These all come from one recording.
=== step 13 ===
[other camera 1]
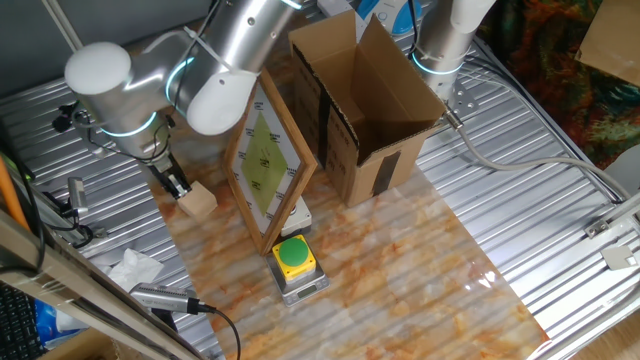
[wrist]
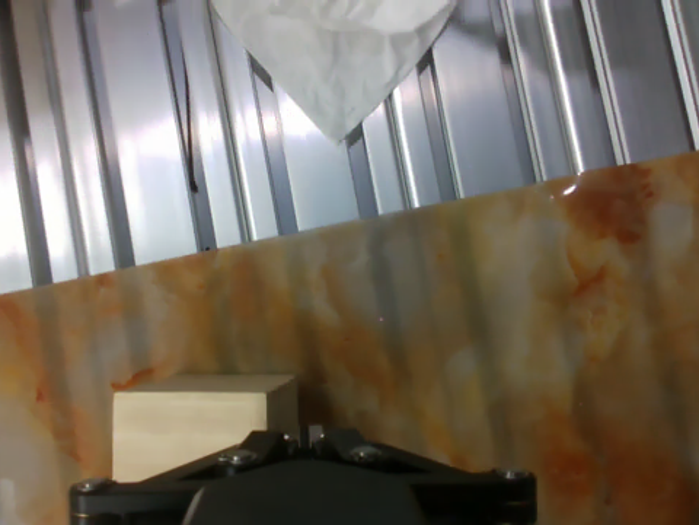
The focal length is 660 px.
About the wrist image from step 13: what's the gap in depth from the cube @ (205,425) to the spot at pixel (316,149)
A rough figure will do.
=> 9 centimetres
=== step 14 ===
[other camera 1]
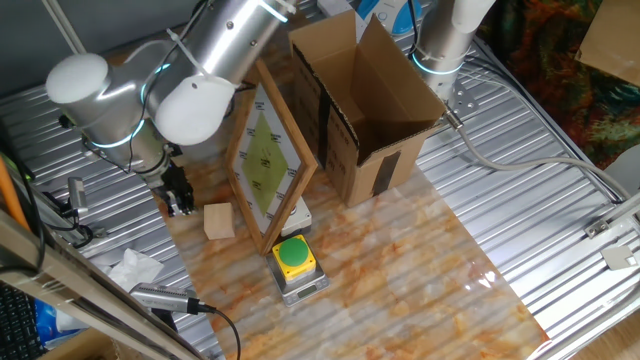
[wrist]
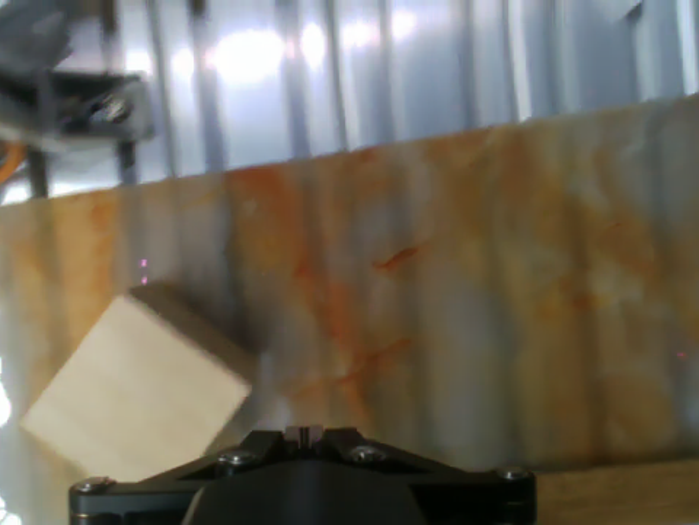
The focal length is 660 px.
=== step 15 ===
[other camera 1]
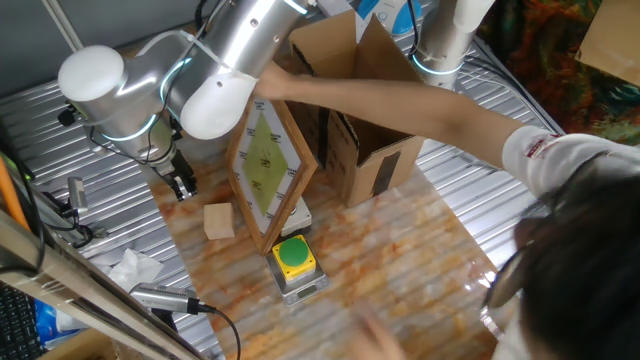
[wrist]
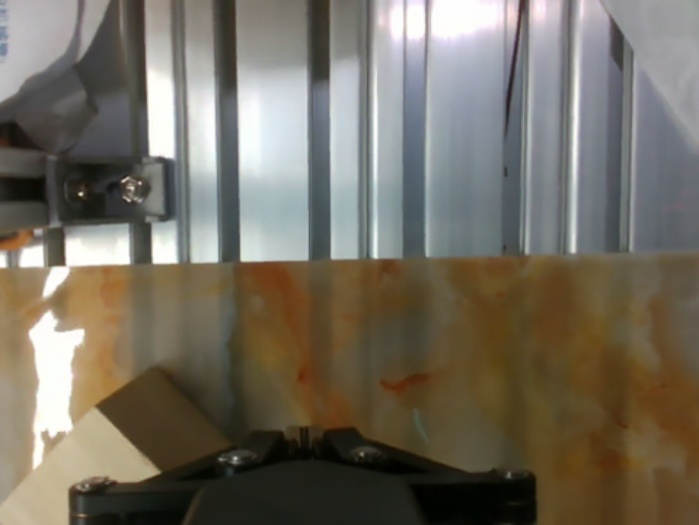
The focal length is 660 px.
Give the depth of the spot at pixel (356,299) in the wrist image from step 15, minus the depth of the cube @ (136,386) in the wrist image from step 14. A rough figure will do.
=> 4 centimetres
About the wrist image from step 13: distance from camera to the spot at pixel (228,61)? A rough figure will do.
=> 32 centimetres
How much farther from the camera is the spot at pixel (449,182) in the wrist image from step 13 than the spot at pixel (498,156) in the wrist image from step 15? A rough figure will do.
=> 5 centimetres
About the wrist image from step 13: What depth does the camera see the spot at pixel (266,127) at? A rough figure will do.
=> 32 centimetres
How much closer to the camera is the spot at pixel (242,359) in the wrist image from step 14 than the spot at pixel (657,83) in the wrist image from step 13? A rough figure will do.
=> 5 centimetres
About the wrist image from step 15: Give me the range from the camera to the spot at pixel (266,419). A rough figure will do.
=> 29 centimetres
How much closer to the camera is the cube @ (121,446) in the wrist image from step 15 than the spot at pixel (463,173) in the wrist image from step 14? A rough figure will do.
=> 7 centimetres
